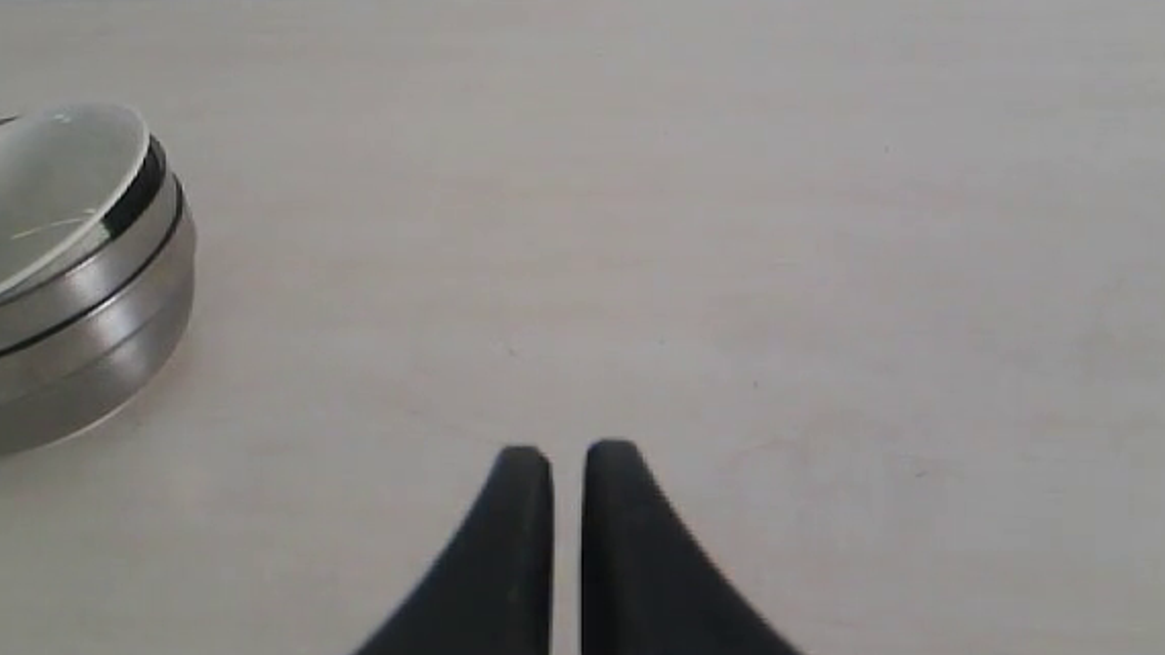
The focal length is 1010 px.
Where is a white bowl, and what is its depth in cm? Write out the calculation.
Pixel: (31, 197)
Edges: (56, 109), (56, 441)
Span in pixels = 441 - 109 = 332 px
Physical span ≈ 13.2 cm
Distance from the camera = focal length · physical span / span in pixels = 1010 · 13.2 / 332 = 40.2 cm
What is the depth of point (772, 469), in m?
0.335
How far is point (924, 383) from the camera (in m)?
0.360
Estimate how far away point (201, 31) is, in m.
0.670
